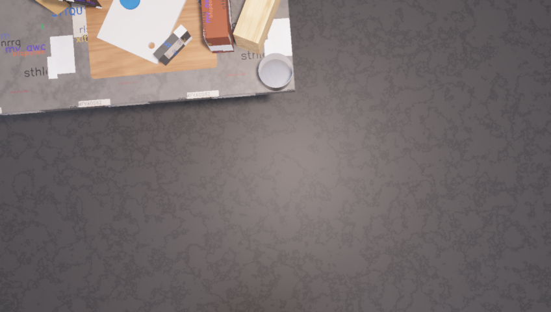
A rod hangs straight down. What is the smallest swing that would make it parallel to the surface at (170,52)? Approx. 1 degree
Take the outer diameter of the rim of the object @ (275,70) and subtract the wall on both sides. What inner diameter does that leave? Approx. 8 cm
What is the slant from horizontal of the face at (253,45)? Approx. 89 degrees
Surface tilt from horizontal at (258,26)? Approx. 0 degrees
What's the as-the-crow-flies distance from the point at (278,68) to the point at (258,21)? Approx. 13 cm
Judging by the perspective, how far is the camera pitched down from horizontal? Approx. 89 degrees
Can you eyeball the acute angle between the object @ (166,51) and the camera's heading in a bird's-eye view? Approx. 44 degrees
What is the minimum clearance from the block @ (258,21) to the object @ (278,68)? Approx. 2 cm
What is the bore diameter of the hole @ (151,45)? Approx. 2 cm
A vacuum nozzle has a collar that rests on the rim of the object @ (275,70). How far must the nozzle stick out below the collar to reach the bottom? Approx. 4 cm
